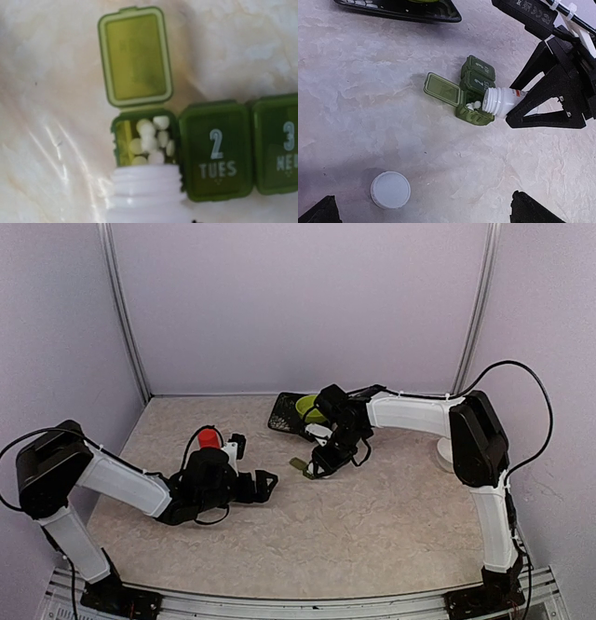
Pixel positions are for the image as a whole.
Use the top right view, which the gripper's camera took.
Q1. How much more must the gripper move forward for its fingers to be level with the bottle cap @ (390,190)?
A1. Roughly 0.039 meters ahead of the tips.

Q2. the depth at the white pill bottle @ (500,100)?
A2. That's 0.192 meters.

Q3. hand lined up w/ the bottle cap @ (390,190) to within 0.03 meters?
A3. no

Q4. Sideways adjustment for the white pill bottle @ (500,100)?
A4. My estimate is 0.076 meters to the right.

